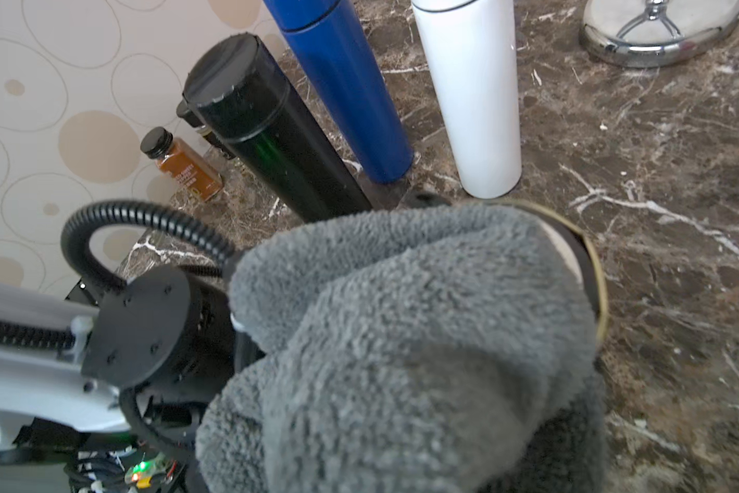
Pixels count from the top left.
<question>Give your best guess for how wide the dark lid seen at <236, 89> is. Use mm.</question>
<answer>Roughly 58 mm.</answer>
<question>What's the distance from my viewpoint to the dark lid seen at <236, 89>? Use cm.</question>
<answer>Roughly 21.1 cm.</answer>
